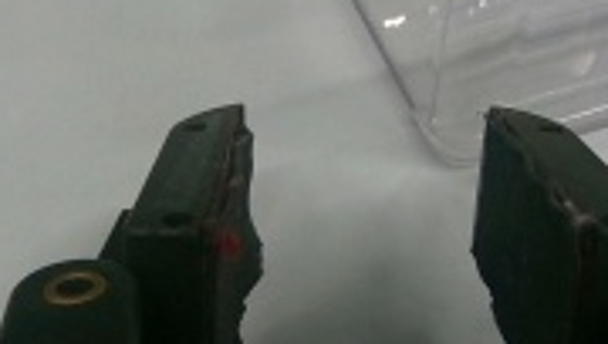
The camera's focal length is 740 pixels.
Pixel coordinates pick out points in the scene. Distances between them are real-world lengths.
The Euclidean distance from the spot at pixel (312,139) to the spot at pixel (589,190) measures 2.8 inches.
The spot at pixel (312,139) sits 5.7 inches from the camera.
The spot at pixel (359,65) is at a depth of 6.1 inches.
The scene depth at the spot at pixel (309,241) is 5.2 inches.
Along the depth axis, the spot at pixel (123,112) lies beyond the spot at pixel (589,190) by 2.8 inches.
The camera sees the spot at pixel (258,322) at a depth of 4.9 inches.
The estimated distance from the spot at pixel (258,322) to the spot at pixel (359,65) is 2.3 inches.
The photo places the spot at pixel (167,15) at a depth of 6.5 inches.
